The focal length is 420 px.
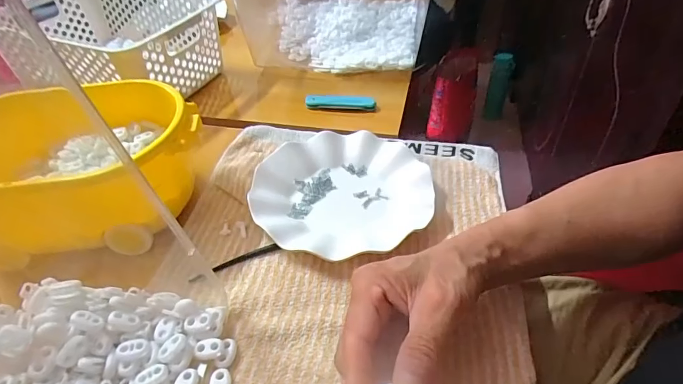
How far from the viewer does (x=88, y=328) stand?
0.298 meters

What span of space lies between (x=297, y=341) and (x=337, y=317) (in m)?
0.037

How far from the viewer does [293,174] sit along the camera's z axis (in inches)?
18.17

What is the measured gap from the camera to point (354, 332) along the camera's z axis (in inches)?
9.98

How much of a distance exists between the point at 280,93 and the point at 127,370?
1.435 feet

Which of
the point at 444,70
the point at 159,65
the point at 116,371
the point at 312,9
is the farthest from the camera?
the point at 444,70

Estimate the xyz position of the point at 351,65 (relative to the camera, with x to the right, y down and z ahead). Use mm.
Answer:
(15, -199, 650)

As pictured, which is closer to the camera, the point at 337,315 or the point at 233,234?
the point at 337,315

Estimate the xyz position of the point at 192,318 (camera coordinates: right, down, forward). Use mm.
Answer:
(-115, 98, 321)

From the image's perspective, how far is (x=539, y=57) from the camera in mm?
1344

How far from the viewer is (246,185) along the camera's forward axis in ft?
1.501

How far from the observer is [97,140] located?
438 millimetres

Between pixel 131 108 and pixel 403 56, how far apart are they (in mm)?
401

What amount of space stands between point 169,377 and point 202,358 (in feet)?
0.081

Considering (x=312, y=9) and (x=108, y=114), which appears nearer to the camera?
(x=108, y=114)

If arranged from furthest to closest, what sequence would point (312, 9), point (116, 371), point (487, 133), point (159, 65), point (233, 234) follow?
point (487, 133) > point (312, 9) > point (159, 65) > point (233, 234) > point (116, 371)

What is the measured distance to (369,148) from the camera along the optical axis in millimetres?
484

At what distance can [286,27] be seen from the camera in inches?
30.66

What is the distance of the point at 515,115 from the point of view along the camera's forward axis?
1.400 m

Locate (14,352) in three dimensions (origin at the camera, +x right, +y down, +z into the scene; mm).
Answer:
(-217, 107, 276)

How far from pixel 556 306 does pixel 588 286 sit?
52 millimetres

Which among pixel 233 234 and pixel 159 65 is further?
pixel 159 65

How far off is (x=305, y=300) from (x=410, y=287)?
0.388 ft
